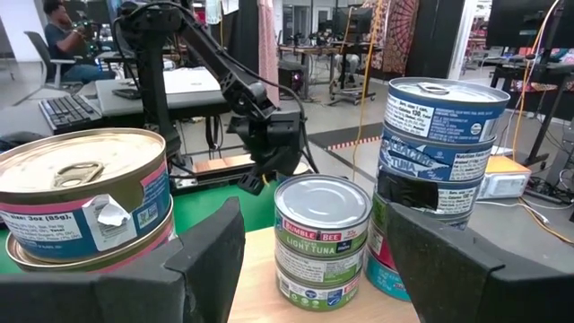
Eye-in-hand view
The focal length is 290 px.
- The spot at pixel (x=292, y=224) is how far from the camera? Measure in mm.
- roughly 230 millimetres
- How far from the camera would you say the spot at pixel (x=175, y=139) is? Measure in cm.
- roughly 67.6 centimetres
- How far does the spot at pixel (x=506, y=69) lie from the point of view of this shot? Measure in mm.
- roughly 2624 millimetres
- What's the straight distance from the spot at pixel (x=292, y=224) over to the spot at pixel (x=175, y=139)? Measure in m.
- roughly 0.530 metres
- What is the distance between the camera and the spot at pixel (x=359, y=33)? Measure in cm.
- roughly 472.5 centimetres
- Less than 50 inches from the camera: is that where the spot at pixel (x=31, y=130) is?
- yep
